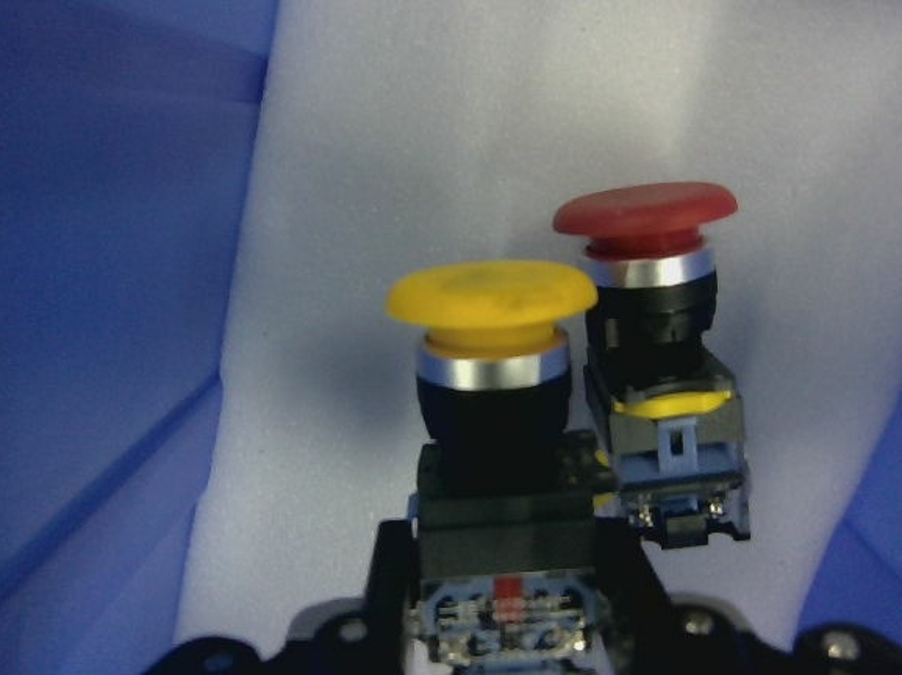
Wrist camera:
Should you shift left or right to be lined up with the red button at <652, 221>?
Right.

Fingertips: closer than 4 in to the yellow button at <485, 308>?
Yes.

